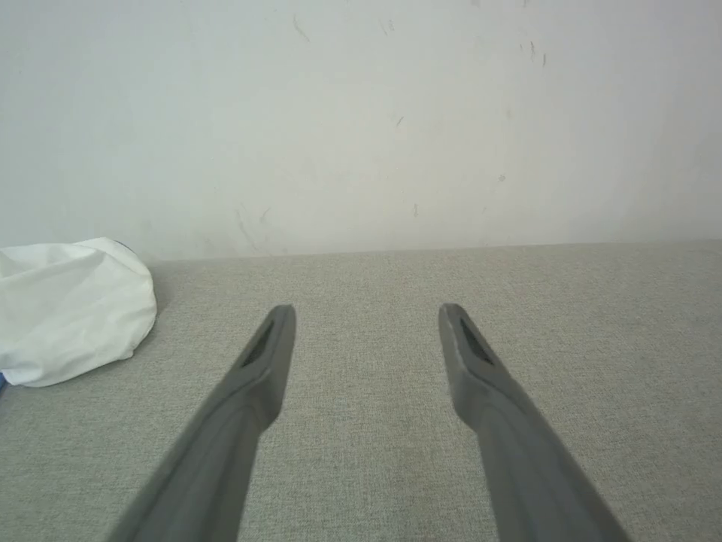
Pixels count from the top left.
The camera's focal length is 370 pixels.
1. Between pixel (362,406) and pixel (32,353), how far is it (cm)?
approx 23 cm
2. What depth does the camera see pixel (318,437) at (cm)?
About 23 cm.
3. Let me know the depth of pixel (666,510). (in cm)
Looks like 19 cm.
4. Pixel (362,406): less than 10 cm from camera?
Nope
5. What's the z-distance of pixel (285,111) from the camera (cm)?
Maybe 48 cm.
6. Which of pixel (32,353) and pixel (153,149) is at the greater distance from the camera?
pixel (153,149)
7. So how far away from us is pixel (49,343) in this picture (cm)?
Looks like 26 cm.
8. How far from pixel (318,437) is pixel (49,343) (cm)?
Roughly 20 cm.
